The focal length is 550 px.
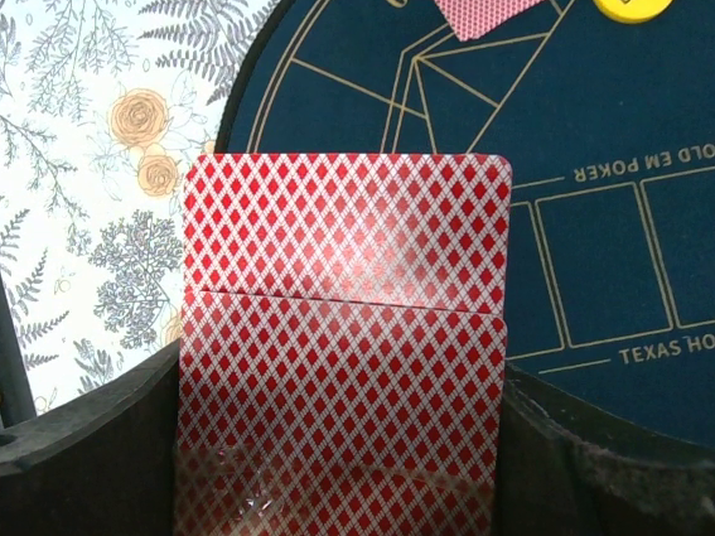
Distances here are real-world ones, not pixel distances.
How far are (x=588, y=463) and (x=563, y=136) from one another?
11.98 inches

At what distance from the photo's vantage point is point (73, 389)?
0.322 m

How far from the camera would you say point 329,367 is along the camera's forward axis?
103 millimetres

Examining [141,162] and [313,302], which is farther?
[141,162]

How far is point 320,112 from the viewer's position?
339 mm

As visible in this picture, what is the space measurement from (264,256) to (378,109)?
25.3cm

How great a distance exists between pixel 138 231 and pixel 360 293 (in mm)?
271

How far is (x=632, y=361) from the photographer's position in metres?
0.318

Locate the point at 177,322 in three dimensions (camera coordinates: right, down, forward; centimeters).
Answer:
(-11.0, 3.3, 32.6)

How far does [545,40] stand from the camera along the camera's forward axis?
1.128 ft

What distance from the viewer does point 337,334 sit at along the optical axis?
0.103 meters

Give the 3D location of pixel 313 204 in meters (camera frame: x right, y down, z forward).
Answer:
(-0.009, -0.012, 0.107)

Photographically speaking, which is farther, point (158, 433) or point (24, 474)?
point (158, 433)

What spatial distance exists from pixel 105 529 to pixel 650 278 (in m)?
0.324

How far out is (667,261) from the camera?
1.066 feet

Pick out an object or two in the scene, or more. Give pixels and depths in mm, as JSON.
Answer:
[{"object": "held cards", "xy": [344, 382], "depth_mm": 103}, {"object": "mat", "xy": [697, 117], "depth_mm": 336}]

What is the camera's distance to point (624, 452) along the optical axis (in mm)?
69

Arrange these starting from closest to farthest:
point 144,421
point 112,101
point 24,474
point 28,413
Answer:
point 24,474 < point 144,421 < point 28,413 < point 112,101
